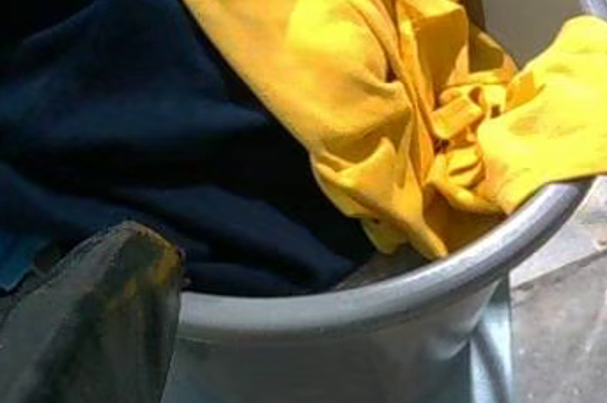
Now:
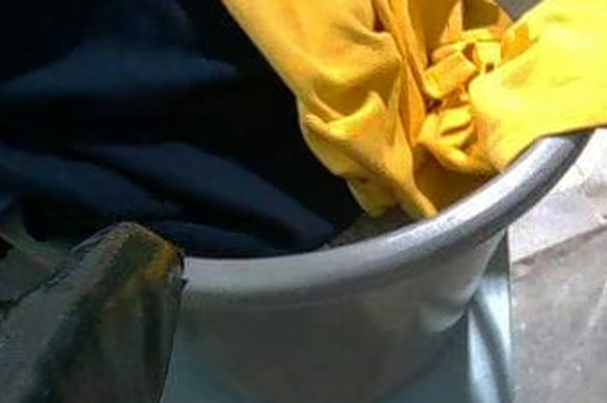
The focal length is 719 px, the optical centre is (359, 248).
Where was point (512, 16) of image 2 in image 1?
[516, 62]
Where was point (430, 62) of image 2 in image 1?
[438, 104]
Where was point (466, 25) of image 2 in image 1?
[472, 68]
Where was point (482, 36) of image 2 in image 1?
[487, 79]
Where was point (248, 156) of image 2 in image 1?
[270, 198]
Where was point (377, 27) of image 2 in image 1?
[389, 77]
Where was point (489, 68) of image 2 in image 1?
[495, 111]
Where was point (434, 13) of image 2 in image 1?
[442, 57]
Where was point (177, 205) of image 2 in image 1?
[205, 246]
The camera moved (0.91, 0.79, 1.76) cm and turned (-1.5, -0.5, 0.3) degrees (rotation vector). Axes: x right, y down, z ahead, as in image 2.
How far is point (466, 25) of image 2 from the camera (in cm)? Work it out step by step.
Same point in image 1: (472, 68)
Lens distortion: small
Without the rotation = (472, 68) rotated by (1.5, 0.5, -0.3) degrees = (478, 47)
Parallax in y = 47 − 25 = 22 px
Pixels from centre = 47 − 248 = -201 px
Depth = (focal length × move down − pixels from centre × move ahead) / parallax = (719 × 0.79 − (-201) × 1.76) / 22 = (568.01 − (-353.76)) / 22 = 921.77 / 22 = 41.9 cm
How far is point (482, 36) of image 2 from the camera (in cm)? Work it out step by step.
Same point in image 1: (487, 79)
Lens distortion: small
Without the rotation = (487, 79) rotated by (1.5, 0.5, -0.3) degrees = (493, 58)
Parallax in y = 58 − 36 = 22 px
Pixels from centre = 58 − 248 = -190 px
Depth = (focal length × move down − pixels from centre × move ahead) / parallax = (719 × 0.79 − (-190) × 1.76) / 22 = (568.01 − (-334.4)) / 22 = 902.41 / 22 = 41.0 cm
